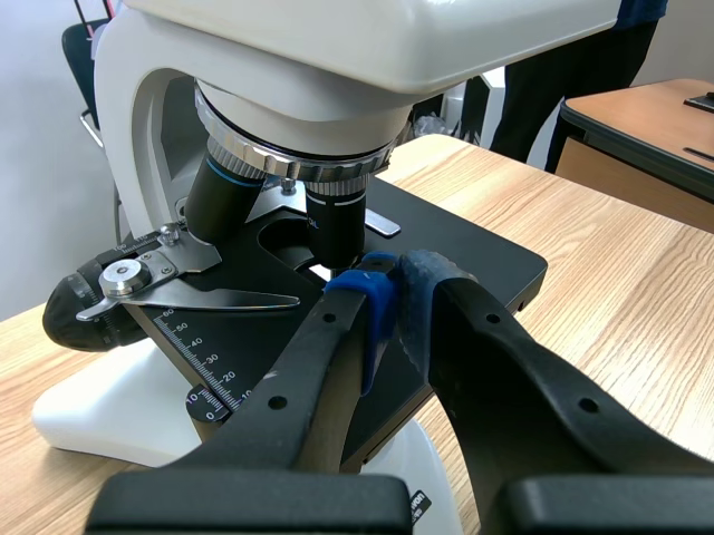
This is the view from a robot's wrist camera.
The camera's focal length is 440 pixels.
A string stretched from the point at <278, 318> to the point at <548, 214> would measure 0.493 meters.
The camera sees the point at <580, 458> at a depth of 0.062 meters.
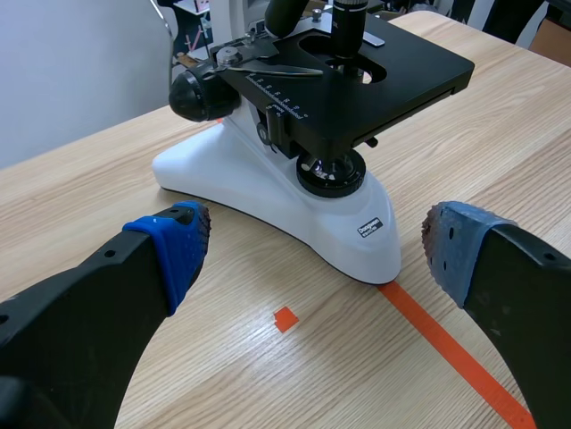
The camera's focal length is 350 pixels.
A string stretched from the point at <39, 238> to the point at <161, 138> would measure 0.199 meters.
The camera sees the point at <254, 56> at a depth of 0.251 meters.
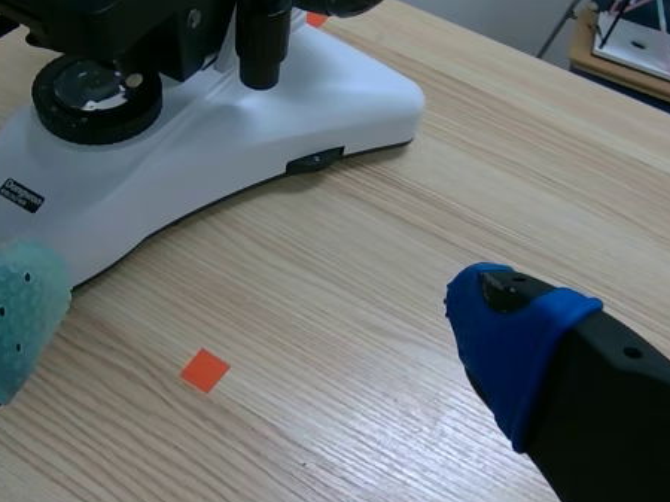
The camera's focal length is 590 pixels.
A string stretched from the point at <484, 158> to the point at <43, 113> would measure 0.297 meters.
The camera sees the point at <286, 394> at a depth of 0.306 meters.
